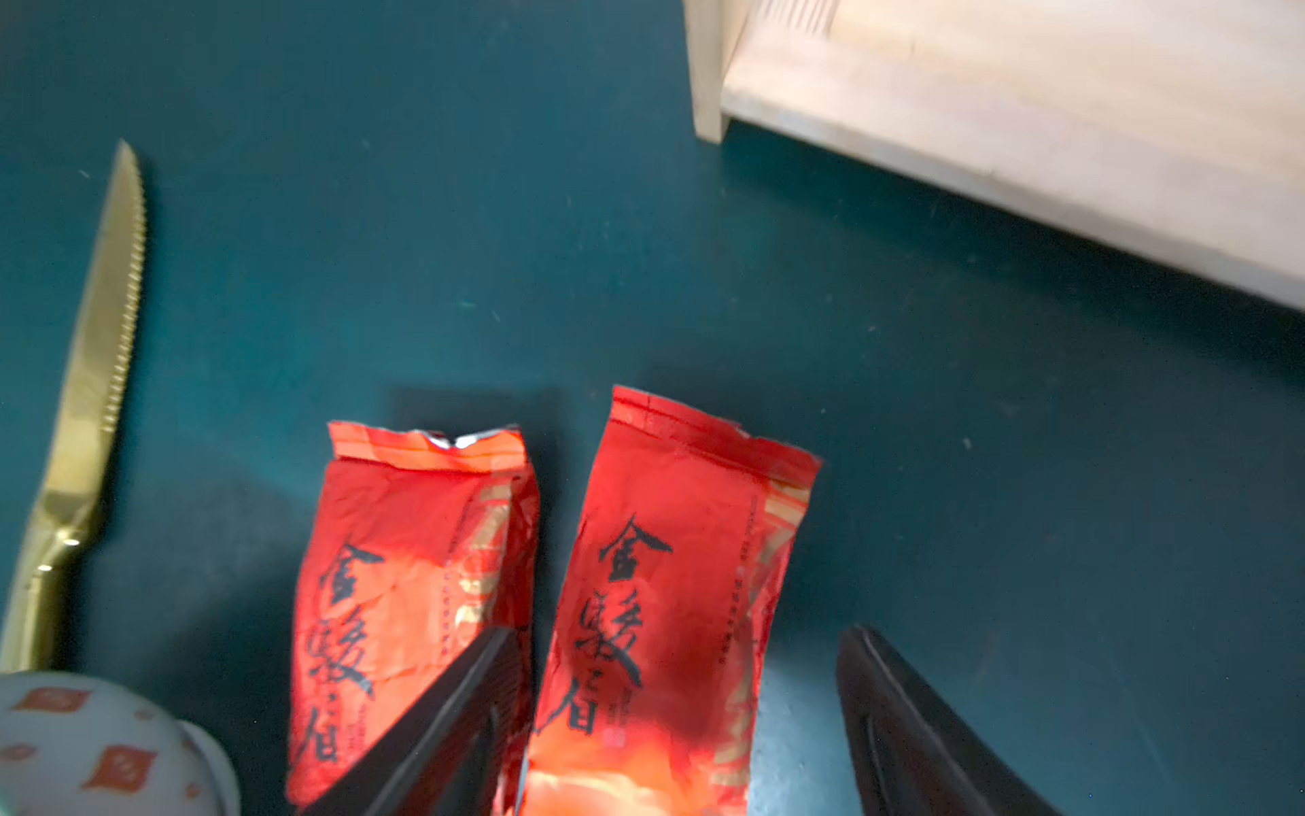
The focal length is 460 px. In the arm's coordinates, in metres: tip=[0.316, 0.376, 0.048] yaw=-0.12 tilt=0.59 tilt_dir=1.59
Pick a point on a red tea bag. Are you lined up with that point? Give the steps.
Red tea bag: at (695, 502)
Where the gripper would land: (673, 639)
Gap right in the picture: about 0.005 m
Gap up in the picture: about 0.029 m
Picture right, in the arm's axes = (cos(yaw), sin(yaw)) = (cos(-0.12), sin(-0.12)) = (0.993, -0.120)
Picture up, in the arm's axes = (-sin(yaw), cos(yaw)) = (0.120, 0.993)
Move = gap right * picture right + gap up * picture up = 0.005 * (0.993, -0.120) + 0.029 * (0.120, 0.993) = (0.008, 0.028) m
Target = tip + move = (0.316, 0.376) + (0.008, 0.028) = (0.324, 0.404) m
Length of the move = sqrt(0.008^2 + 0.028^2) = 0.029 m
Lined up (within 0.02 m)? 0.029 >= 0.02, so no
